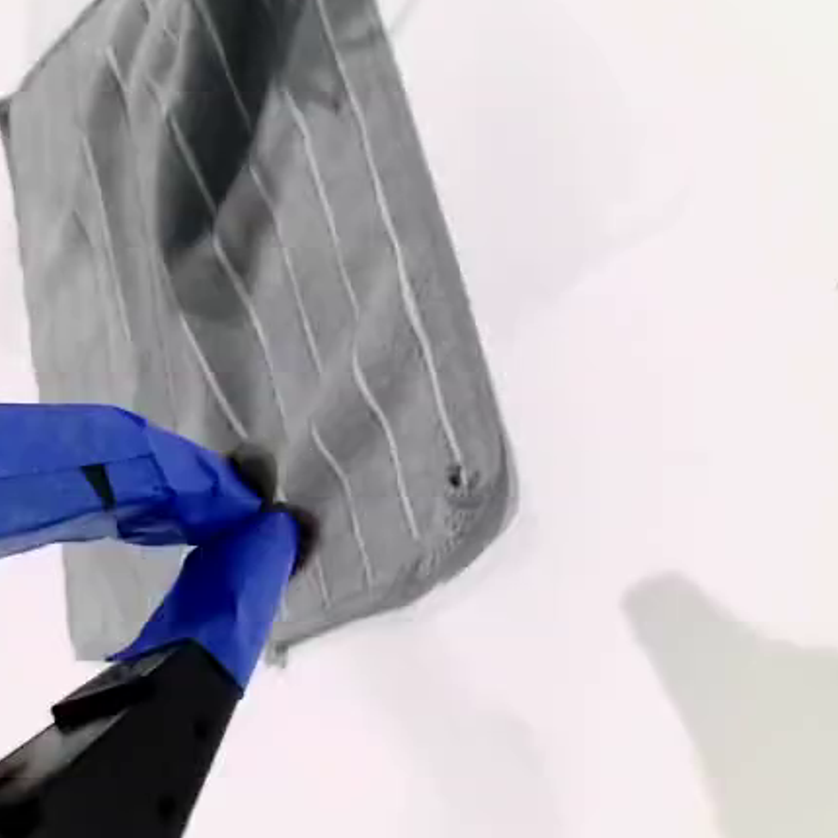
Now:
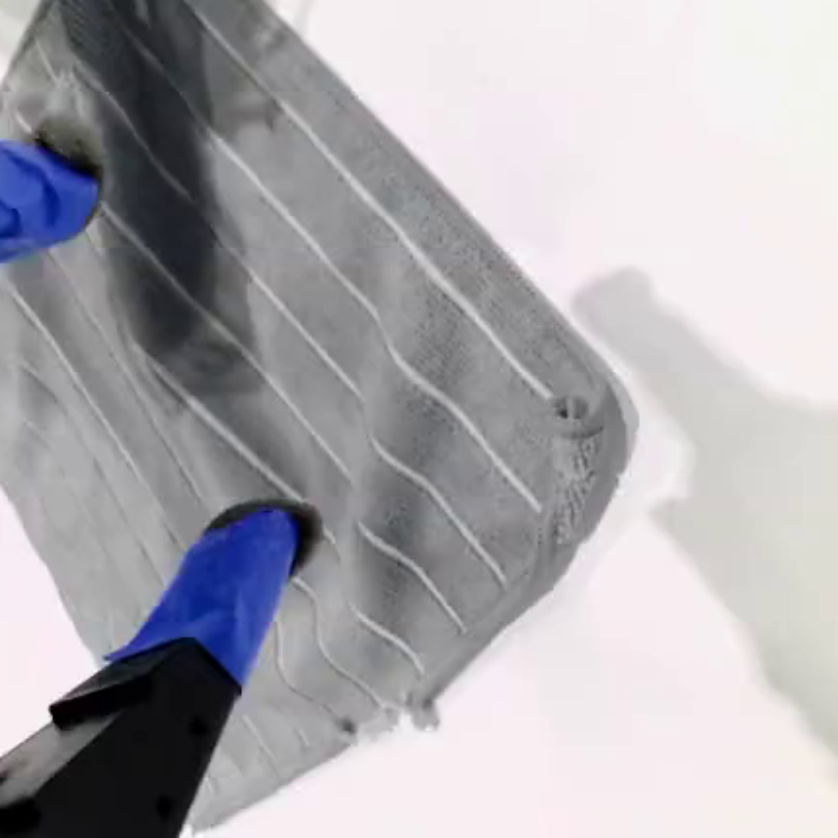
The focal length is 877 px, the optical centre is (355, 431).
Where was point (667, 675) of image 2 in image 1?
[458, 716]
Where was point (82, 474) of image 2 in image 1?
[89, 324]
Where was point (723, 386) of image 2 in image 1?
[586, 517]
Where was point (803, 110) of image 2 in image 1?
[733, 327]
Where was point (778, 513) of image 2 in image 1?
[584, 636]
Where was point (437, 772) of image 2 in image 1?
[268, 703]
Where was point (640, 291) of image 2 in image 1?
[557, 407]
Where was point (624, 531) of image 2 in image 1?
[471, 590]
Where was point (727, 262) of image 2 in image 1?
[628, 419]
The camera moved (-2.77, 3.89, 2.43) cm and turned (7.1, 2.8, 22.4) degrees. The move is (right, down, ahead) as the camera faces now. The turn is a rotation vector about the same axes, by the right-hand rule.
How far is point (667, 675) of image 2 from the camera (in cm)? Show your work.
Same point in image 1: (458, 716)
Lens distortion: small
With the camera's turn undone = (458, 716) rotated by (-7.1, -2.8, -22.4) degrees = (545, 780)
Parallax in x = 545 - 667 = -122 px
Pixels from centre = 545 - 355 = 190 px
Depth = (focal length * move right - pixels from centre * move ahead) / parallax = (877 * (-2.77) - 190 * 2.43) / (-122) = (-2429.29 - 461.7) / (-122) = -2890.99 / (-122) = 23.7 cm
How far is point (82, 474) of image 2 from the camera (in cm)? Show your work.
Same point in image 1: (89, 324)
Lens distortion: small
With the camera's turn undone = (89, 324) rotated by (-7.1, -2.8, -22.4) degrees = (42, 549)
Parallax in y = 549 - 474 = 75 px
Pixels from centre = 549 - 431 = 118 px
Depth = (focal length * move down - pixels from centre * move ahead) / parallax = (877 * 3.89 - 118 * 2.43) / 75 = (3411.53 - 286.74) / 75 = 3124.79 / 75 = 41.7 cm
